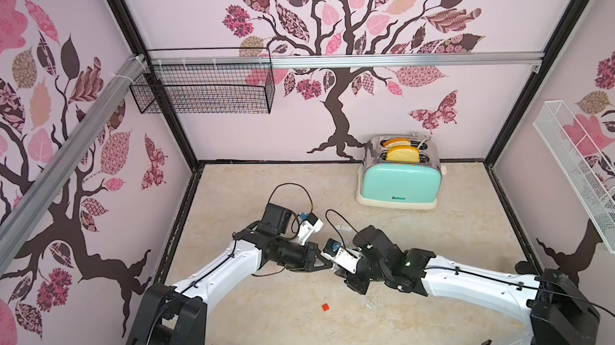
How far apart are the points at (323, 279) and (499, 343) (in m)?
0.47
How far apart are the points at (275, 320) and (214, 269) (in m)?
0.40
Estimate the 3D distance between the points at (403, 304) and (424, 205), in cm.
35.9
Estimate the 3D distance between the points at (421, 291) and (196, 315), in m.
0.39
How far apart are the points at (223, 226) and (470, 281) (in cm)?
79.6
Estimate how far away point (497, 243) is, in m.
1.00
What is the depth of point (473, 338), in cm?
82.6
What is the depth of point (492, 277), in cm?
50.4
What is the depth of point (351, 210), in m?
1.09
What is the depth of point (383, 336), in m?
0.83
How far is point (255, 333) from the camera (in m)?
0.83
